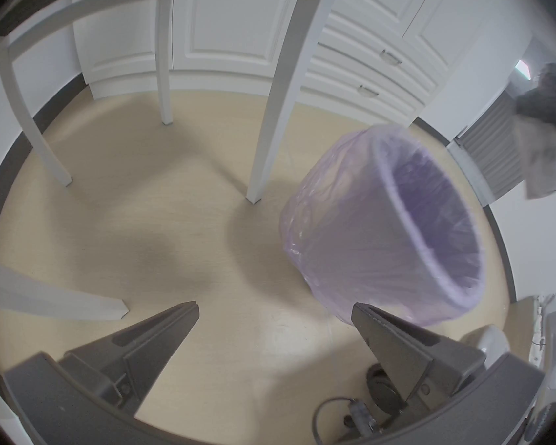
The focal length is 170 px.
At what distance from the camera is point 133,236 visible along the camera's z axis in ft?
0.841

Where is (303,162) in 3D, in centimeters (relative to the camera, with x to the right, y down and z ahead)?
(7.4, -17.2, 47.0)

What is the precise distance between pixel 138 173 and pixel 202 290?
1.001ft

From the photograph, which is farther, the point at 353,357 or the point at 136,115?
the point at 136,115

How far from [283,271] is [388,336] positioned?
264 millimetres

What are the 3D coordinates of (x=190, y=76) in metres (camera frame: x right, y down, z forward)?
(-0.326, -0.548, 0.467)

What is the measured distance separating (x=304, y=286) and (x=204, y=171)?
327 millimetres

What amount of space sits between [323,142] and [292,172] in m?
0.223

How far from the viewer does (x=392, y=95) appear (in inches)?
23.53

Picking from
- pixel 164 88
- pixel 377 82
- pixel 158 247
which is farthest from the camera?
pixel 377 82

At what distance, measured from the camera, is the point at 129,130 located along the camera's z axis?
35.7 centimetres

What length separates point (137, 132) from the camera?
0.362 meters

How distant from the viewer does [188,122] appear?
426 mm

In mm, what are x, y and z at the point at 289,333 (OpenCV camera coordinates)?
(22, 194, 265)

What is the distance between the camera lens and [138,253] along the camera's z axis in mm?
247

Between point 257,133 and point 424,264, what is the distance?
511mm

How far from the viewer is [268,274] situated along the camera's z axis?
11.93 inches

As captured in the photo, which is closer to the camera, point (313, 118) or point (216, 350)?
point (216, 350)

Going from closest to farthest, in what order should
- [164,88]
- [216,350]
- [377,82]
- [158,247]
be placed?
[216,350] → [158,247] → [164,88] → [377,82]

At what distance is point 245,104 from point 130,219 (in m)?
0.542

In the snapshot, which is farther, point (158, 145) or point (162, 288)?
point (158, 145)

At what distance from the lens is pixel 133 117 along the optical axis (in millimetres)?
383

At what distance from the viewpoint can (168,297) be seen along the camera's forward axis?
0.774 feet
